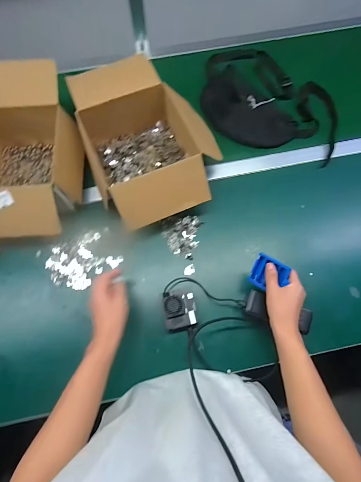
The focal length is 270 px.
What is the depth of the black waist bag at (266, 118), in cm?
74.4
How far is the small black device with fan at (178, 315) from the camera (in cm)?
56.3
